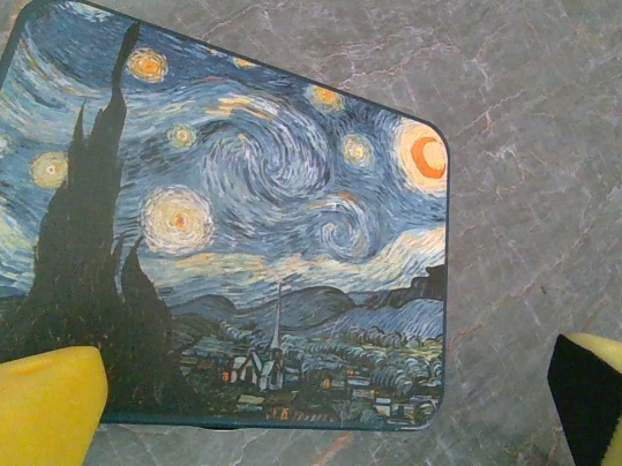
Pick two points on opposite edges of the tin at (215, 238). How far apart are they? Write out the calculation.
Physical span ≈ 12.9 cm
Edge pixels: (150, 424), (276, 68)
Span in pixels = √((276 - 150)² + (424 - 68)²) = 378 px
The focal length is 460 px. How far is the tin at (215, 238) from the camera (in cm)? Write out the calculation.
Distance from the camera = focal length × physical span / span in pixels = 460 × 12.9 / 378 = 15.7 cm
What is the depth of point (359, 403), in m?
0.161
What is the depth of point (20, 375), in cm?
7.8
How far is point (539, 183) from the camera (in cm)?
34.6
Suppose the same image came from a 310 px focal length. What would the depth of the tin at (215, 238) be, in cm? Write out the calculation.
Distance from the camera = focal length × physical span / span in pixels = 310 × 12.9 / 378 = 10.6 cm
